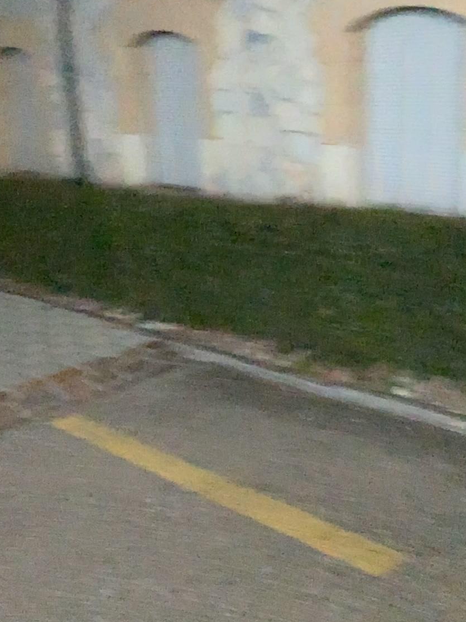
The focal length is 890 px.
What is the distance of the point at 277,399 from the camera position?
408 centimetres

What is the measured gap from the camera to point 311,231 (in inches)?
156

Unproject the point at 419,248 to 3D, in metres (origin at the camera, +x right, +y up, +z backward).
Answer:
(0.76, 0.25, -3.64)

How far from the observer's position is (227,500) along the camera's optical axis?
3.22 meters

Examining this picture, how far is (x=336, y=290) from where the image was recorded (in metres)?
4.00

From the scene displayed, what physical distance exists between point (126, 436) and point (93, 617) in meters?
1.30

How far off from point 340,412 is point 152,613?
1.57 meters

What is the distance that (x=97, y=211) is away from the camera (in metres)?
4.98

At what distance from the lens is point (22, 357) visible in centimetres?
474

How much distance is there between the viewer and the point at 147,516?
3.15 metres

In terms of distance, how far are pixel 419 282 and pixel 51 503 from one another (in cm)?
172

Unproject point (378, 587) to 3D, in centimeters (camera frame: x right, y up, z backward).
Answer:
(42, -81, -259)

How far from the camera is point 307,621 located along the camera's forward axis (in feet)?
8.06

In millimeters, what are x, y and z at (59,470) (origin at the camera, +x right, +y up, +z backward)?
(-700, -646, -3577)

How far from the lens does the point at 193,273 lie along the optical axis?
4552 mm
